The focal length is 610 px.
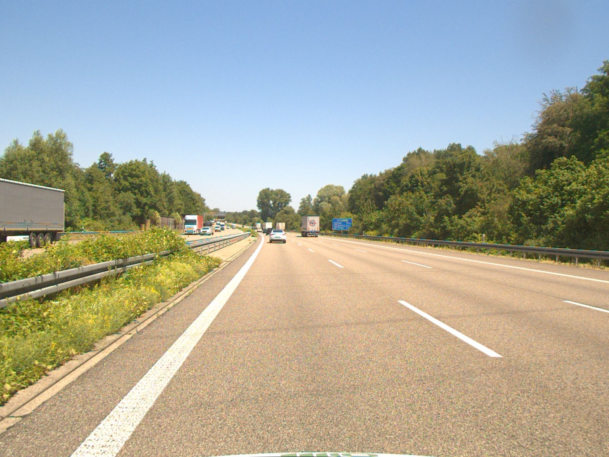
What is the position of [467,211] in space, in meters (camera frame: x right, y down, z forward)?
(15.91, -1.63, 60.25)

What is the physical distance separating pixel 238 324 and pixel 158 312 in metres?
1.78

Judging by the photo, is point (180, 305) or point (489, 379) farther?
point (180, 305)

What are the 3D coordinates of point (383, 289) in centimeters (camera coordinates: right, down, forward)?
(202, 149, 1575)

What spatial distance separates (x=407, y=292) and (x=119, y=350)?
29.1 feet

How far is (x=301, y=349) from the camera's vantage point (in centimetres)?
781

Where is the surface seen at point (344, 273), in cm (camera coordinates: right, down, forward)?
(138, 147, 2116)

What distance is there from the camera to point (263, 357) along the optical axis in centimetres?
737

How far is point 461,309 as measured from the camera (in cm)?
1202

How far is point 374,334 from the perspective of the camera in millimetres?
9049

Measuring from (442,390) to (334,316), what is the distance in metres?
4.93

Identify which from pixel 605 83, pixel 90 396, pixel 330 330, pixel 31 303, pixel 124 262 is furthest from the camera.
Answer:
pixel 605 83

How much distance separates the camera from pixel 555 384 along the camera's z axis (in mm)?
6138

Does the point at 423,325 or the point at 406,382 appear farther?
the point at 423,325

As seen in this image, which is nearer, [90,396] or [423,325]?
[90,396]

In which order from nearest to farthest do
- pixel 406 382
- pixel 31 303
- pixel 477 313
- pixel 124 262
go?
pixel 406 382 < pixel 31 303 < pixel 477 313 < pixel 124 262

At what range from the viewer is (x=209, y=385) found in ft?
19.8

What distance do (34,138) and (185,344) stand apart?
6672 centimetres

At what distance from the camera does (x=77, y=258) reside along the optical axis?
35.3ft

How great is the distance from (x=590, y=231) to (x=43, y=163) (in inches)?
2225

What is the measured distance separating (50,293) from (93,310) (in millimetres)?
1050

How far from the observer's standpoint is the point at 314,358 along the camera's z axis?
288 inches

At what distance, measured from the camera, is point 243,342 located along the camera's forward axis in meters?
8.24
